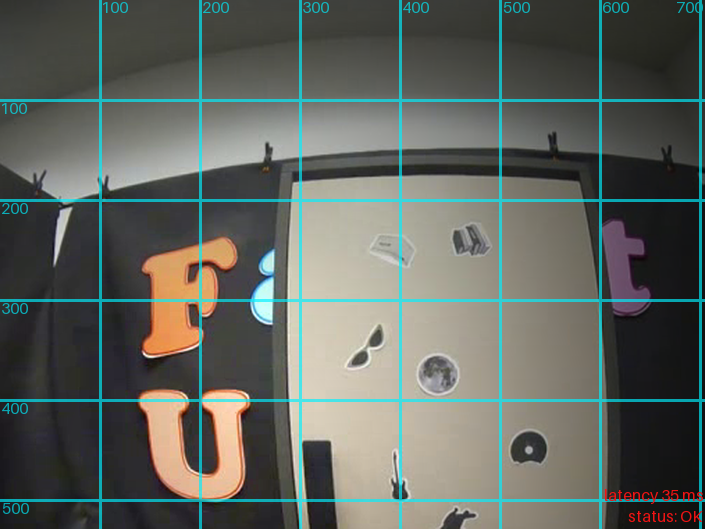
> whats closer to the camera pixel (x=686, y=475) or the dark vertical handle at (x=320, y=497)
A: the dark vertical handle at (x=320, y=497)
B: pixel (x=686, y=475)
A
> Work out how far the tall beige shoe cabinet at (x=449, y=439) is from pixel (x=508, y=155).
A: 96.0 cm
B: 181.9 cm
A
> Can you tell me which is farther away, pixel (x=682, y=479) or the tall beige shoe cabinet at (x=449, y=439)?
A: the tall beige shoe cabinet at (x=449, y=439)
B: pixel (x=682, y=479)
B
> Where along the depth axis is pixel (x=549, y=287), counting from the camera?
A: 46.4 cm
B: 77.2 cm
A
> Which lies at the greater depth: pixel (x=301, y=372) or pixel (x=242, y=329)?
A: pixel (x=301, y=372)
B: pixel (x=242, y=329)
B
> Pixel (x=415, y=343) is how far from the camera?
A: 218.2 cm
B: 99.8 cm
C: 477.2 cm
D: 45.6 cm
D
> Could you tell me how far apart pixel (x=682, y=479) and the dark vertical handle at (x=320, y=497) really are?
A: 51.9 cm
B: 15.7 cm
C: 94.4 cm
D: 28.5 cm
C
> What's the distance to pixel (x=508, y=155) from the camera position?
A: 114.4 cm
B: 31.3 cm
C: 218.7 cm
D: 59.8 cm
A
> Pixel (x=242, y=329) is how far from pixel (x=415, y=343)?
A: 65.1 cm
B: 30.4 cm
A
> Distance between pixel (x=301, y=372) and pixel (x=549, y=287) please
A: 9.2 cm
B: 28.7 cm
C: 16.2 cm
B
